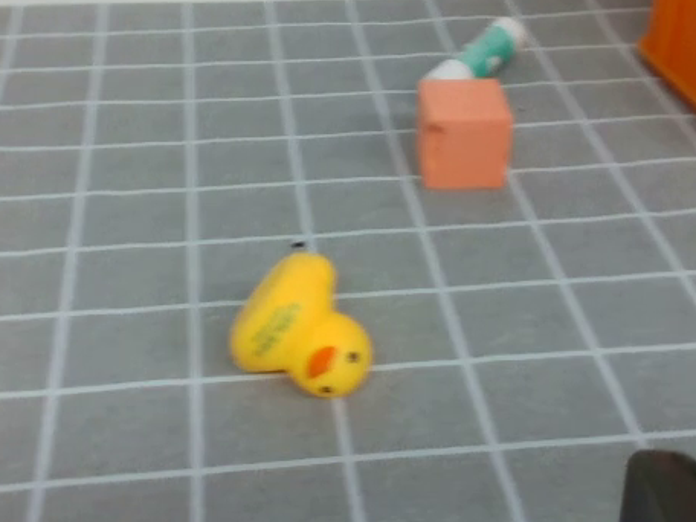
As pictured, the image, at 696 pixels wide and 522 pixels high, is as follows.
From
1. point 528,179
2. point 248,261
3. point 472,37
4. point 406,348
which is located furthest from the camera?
point 472,37

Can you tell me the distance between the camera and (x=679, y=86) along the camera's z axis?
504 millimetres

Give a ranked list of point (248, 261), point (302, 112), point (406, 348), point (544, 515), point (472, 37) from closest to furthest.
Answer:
point (544, 515)
point (406, 348)
point (248, 261)
point (302, 112)
point (472, 37)

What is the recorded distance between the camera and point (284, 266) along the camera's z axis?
329 mm

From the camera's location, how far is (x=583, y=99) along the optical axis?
50.7cm

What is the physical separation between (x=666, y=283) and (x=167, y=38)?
32.8 cm

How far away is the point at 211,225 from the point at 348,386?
0.126 meters

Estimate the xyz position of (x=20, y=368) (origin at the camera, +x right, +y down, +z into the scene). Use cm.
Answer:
(-12.1, 4.0, 34.0)

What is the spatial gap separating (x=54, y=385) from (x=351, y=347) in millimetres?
111

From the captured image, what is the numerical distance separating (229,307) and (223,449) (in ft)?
0.240

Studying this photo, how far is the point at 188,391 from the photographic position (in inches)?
13.07

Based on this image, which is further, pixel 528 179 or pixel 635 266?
pixel 528 179

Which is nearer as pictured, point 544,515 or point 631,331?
point 544,515

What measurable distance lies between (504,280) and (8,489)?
20.7 cm

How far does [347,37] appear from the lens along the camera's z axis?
56.3 centimetres

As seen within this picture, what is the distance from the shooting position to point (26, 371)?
1.111 ft

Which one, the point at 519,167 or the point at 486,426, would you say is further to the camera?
the point at 519,167

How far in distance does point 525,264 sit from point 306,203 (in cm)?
10.4

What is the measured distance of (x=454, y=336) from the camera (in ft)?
1.174

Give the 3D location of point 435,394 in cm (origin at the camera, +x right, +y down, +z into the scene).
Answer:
(3.2, 4.9, 33.4)

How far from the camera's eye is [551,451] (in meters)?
0.315

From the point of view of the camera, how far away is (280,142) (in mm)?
468

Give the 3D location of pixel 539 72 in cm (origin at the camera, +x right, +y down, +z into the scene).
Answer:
(10.9, -10.7, 53.2)
